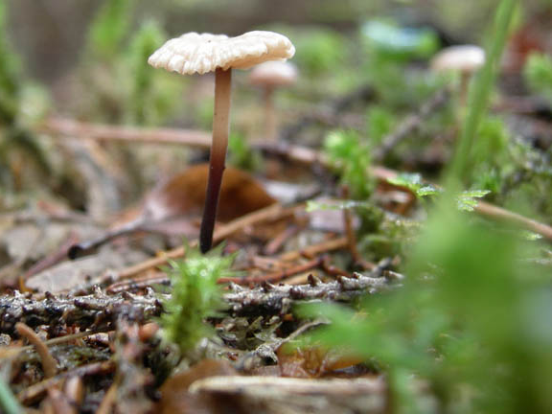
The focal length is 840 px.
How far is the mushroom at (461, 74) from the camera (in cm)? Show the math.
Opposite edges: (458, 45), (459, 115)
Real size ~ 2.4 cm
Size in the image = sqrt((459 - 458)**2 + (115 - 45)**2) = 70 px
Distance from the camera = focal length * real size / size in the image = 840 * 2.4 / 70 = 28.8 cm
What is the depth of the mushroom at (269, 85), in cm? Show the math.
Opposite edges: (258, 65), (274, 138)
Real size ~ 2.4 cm
Size in the image = sqrt((274 - 258)**2 + (138 - 65)**2) = 75 px
Distance from the camera = focal length * real size / size in the image = 840 * 2.4 / 75 = 26.9 cm
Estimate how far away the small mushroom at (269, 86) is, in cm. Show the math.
Opposite edges: (257, 65), (274, 139)
Real size ~ 2.4 cm
Size in the image = sqrt((274 - 257)**2 + (139 - 65)**2) = 76 px
Distance from the camera = focal length * real size / size in the image = 840 * 2.4 / 76 = 26.5 cm
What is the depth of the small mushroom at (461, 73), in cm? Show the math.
Opposite edges: (483, 48), (456, 110)
Real size ~ 2.3 cm
Size in the image = sqrt((483 - 456)**2 + (110 - 48)**2) = 68 px
Distance from the camera = focal length * real size / size in the image = 840 * 2.3 / 68 = 28.4 cm
